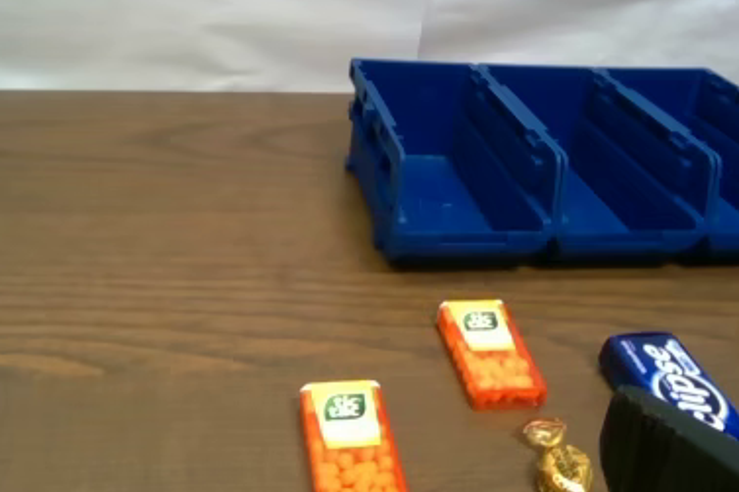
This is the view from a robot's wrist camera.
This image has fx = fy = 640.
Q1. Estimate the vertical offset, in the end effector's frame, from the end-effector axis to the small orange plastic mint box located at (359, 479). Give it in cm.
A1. down by 15.1 centimetres

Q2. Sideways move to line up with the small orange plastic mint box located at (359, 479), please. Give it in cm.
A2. right by 2.5 centimetres

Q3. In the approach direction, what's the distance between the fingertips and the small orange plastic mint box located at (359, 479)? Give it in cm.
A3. 11.2 centimetres

